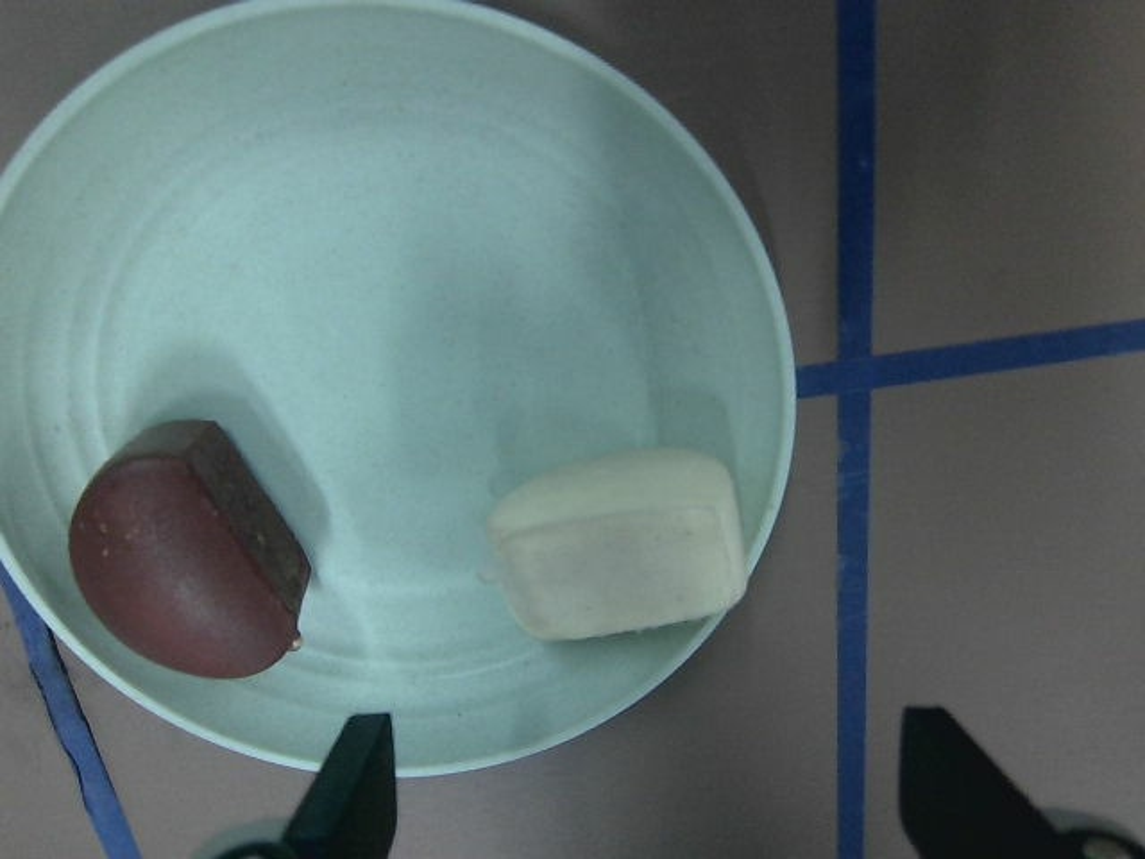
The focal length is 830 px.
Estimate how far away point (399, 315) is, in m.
0.213
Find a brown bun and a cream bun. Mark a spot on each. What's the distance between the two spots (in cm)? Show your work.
Brown bun: at (188, 571), depth ≈ 19.2 cm
Cream bun: at (625, 541), depth ≈ 19.8 cm
Gap across the image ≈ 10.2 cm
Depth gap = 19.8 − 19.2 = 0.6 cm
Distance = √(gap across the image² + depth gap²) = √(10.2² + 0.6²) = 10.2 cm
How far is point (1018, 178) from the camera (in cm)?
22.1
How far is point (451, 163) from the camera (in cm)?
20.1
